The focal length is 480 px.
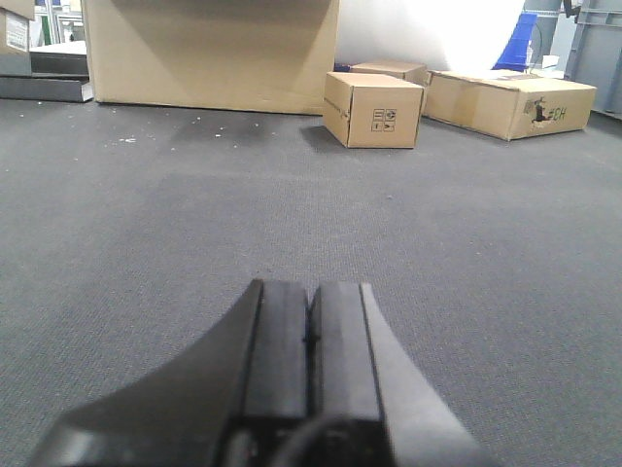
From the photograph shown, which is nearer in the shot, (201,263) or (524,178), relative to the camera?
(201,263)

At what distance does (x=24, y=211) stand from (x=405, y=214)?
383 mm

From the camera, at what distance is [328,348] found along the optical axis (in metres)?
0.092

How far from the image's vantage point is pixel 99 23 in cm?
85.9

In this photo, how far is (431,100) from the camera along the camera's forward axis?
96.8 cm

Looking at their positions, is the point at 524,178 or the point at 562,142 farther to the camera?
the point at 562,142

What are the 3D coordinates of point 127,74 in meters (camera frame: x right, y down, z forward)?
(-0.316, -0.253, 0.894)

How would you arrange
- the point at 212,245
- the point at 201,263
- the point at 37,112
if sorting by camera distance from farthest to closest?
the point at 37,112 → the point at 212,245 → the point at 201,263

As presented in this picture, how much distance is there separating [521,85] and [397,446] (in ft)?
3.005

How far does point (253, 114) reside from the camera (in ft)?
3.017

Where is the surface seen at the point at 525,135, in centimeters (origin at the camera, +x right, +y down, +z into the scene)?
(40.1, -13.5, 85.9)

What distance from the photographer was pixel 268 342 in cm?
9.3

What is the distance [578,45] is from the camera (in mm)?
1169

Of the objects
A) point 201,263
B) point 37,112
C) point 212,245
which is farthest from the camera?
point 37,112

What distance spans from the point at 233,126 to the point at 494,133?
461mm

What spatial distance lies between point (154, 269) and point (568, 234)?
16.00 inches

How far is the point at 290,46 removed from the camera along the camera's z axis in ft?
2.936

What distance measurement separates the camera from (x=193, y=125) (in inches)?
31.82

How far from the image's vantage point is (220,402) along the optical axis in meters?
0.070

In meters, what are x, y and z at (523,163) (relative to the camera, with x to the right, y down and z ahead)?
(0.334, -0.071, 0.720)

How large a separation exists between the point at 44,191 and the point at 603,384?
52.5 centimetres

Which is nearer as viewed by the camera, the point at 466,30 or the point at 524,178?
the point at 524,178

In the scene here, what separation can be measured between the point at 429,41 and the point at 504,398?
87.8 cm
